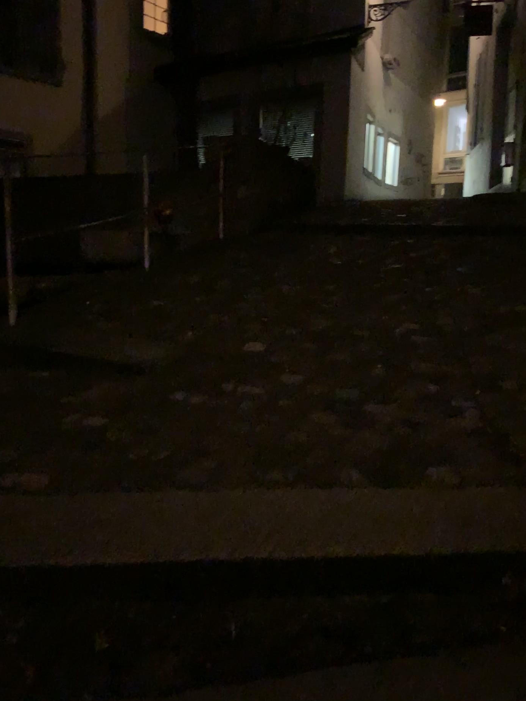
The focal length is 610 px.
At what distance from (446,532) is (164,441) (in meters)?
0.88

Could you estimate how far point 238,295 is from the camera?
136 inches

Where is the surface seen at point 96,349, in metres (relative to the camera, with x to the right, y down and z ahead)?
(-0.75, 0.00, 2.71)

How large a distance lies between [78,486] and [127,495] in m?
0.14

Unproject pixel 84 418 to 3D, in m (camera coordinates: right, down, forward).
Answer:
(-0.61, 0.23, 2.07)

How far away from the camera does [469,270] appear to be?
4031 millimetres

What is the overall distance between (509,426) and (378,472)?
578 mm

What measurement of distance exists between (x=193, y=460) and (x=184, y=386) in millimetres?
595

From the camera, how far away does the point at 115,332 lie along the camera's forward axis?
9.54 feet

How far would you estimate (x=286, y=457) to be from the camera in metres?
1.81

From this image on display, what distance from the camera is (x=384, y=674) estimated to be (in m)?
1.15

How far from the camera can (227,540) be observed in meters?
1.42

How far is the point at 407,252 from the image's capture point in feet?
14.9

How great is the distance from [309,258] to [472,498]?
2916 mm

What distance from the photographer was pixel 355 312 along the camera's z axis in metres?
3.18

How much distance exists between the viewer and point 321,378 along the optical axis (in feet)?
7.90

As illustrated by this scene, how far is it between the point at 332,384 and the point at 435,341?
700 mm

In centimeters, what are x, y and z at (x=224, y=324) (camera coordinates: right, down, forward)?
(-19, -13, 300)
